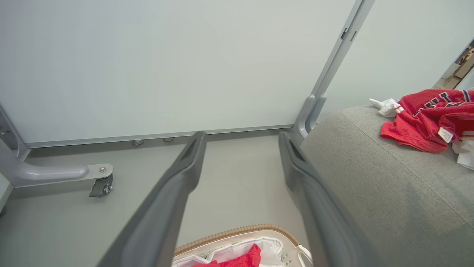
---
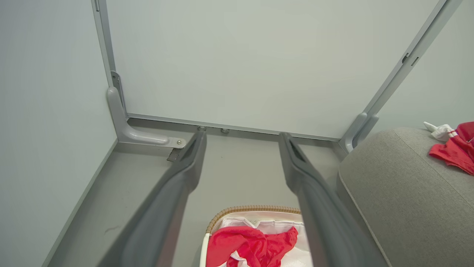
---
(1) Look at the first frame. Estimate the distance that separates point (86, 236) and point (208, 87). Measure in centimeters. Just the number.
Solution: 49
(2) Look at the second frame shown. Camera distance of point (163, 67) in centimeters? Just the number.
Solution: 56
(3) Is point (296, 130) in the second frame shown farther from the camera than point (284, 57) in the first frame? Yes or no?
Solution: Yes.
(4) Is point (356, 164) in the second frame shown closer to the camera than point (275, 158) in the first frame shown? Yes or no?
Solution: Yes.
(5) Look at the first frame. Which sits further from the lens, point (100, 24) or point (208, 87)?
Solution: point (208, 87)
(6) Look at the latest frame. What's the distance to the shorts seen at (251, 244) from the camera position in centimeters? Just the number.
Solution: 40
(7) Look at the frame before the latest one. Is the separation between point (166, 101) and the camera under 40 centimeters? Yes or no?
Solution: No.
